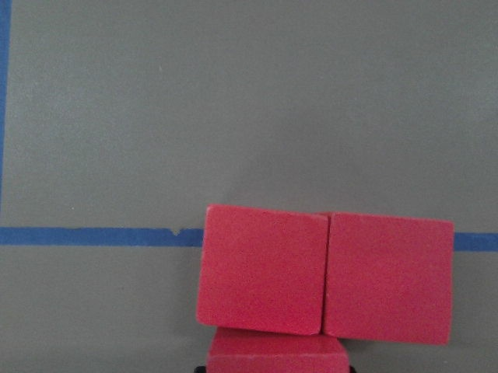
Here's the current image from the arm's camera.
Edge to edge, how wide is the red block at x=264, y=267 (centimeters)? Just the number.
5.1
